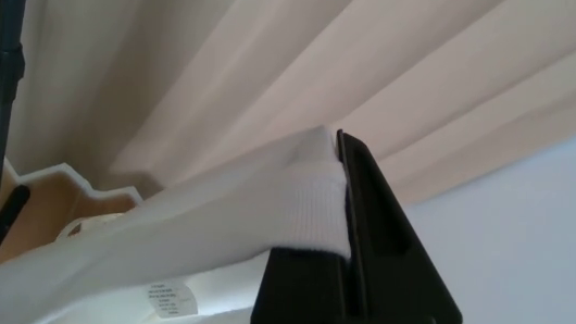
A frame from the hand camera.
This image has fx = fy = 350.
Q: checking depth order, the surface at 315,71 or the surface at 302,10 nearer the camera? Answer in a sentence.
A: Between the surface at 315,71 and the surface at 302,10, the one more in the foreground is the surface at 302,10.
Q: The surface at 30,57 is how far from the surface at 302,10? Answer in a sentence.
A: The distance from the surface at 302,10 to the surface at 30,57 is 577 millimeters.
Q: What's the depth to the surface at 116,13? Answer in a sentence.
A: The distance from the camera to the surface at 116,13 comes out to 663 millimeters.
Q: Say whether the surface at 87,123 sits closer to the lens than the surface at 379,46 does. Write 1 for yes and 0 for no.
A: 0
